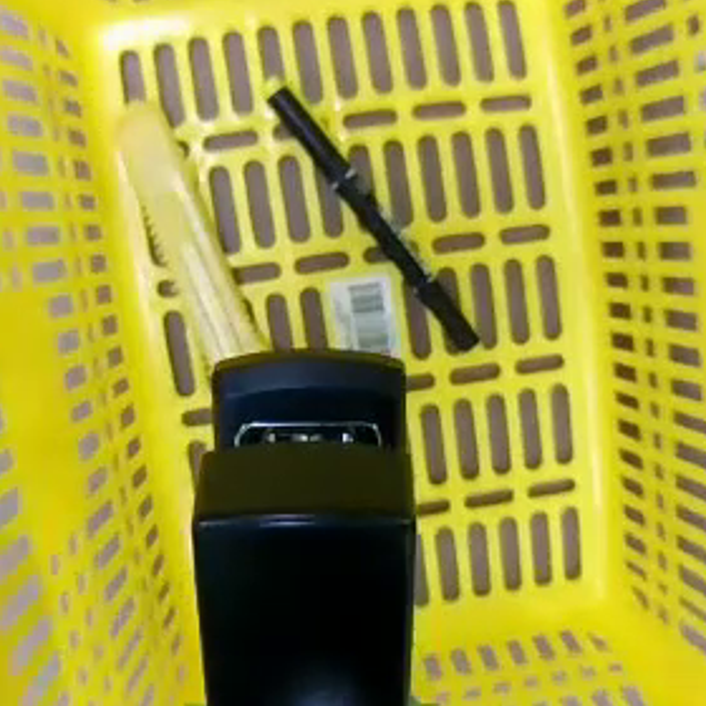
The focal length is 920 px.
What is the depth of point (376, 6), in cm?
28.7
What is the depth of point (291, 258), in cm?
31.0
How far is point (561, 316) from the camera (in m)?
0.314
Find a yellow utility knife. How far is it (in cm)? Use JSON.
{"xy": [185, 243], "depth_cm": 29.7}
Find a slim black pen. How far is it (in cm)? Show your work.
Position in the image: (369, 218)
Endpoints: (275, 92), (473, 346)
Size in the image = √((473 - 275)² + (346 - 92)²) = 322 px
Actual size ≈ 11.0 cm
Depth = focal length · actual size / size in the image = 920 · 11.0 / 322 = 31.4 cm
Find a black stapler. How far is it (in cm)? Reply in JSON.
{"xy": [303, 679], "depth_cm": 11.9}
